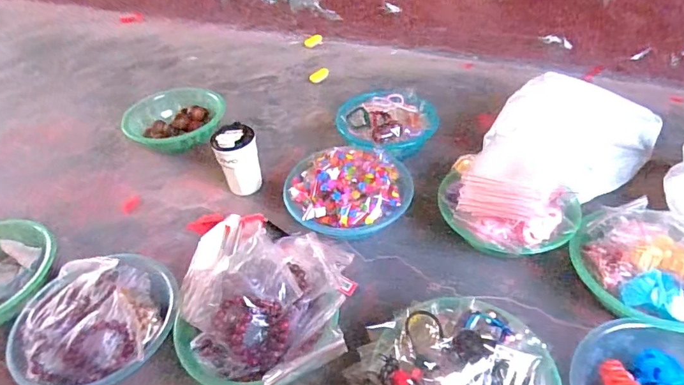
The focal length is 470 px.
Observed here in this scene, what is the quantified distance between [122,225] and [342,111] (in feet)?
1.726

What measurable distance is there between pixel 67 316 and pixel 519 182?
75.8cm

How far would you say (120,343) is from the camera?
0.677 meters

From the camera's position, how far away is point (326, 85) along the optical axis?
1.310 meters

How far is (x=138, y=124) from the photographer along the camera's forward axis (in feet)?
3.755

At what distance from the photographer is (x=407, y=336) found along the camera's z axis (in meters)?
0.632

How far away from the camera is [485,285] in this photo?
77.6 cm

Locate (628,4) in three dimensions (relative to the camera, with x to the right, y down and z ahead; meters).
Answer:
(0.738, -0.484, 1.187)

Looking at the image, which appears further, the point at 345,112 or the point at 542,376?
the point at 345,112

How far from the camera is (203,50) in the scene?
1554 millimetres

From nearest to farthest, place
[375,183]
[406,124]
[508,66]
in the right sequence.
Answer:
1. [375,183]
2. [406,124]
3. [508,66]

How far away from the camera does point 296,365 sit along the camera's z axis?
1.992 feet

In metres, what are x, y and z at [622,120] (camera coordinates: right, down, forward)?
(0.616, -0.158, 1.014)

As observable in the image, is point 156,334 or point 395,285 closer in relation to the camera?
point 156,334

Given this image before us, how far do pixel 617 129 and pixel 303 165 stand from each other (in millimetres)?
684

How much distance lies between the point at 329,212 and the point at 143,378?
0.385m

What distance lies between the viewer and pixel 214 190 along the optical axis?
0.996 metres

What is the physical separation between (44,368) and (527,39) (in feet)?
4.447

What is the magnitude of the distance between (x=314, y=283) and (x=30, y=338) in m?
0.414

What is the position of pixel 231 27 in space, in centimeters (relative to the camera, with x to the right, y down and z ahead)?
(-38.6, -57.8, 164.3)

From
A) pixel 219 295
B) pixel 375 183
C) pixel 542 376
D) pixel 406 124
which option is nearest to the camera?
pixel 542 376

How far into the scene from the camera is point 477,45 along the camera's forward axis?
4.598 ft

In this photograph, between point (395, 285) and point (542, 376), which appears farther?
point (395, 285)
